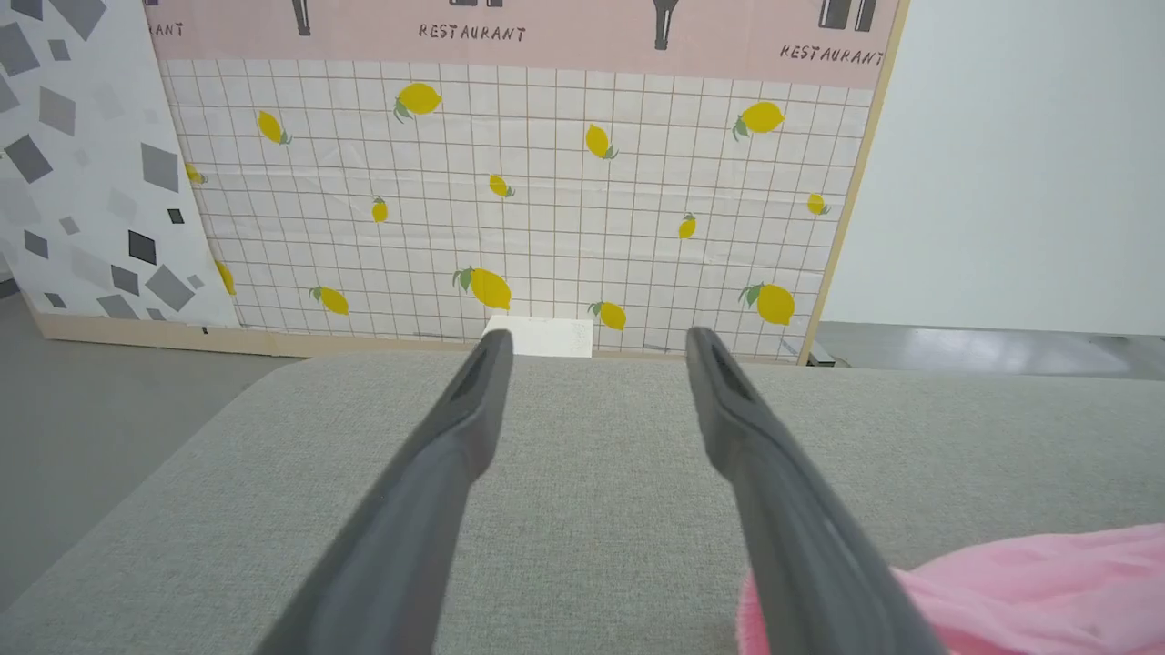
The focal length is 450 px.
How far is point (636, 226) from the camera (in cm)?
84.9
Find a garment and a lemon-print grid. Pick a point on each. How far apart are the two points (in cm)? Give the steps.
Garment: at (1058, 594), depth ~ 19.9 cm
Lemon-print grid: at (576, 239), depth ~ 86.5 cm
Difference across the image ~ 36.8 cm
Depth difference = 86.5 - 19.9 = 66.6 cm
Total distance = sqrt(difference across the image**2 + depth difference**2) = sqrt(36.8**2 + 66.6**2) = 76.1 cm
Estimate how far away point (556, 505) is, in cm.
26.2
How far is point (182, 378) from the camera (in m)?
0.958
